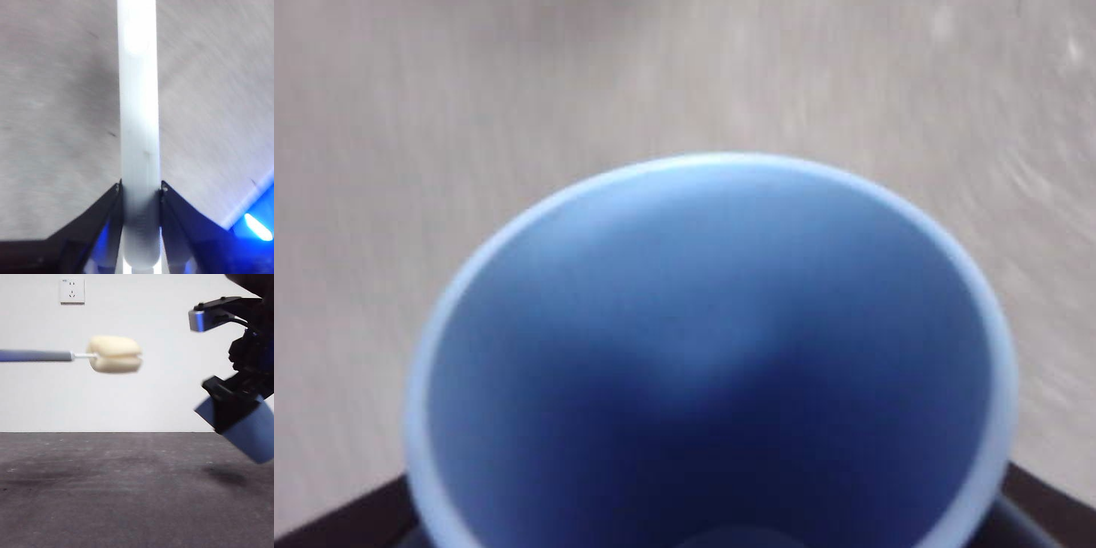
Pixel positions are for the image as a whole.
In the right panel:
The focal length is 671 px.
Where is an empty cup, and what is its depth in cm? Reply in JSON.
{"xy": [708, 398], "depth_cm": 13.1}
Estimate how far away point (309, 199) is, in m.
0.185
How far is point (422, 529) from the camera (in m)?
0.090
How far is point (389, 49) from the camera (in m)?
0.205
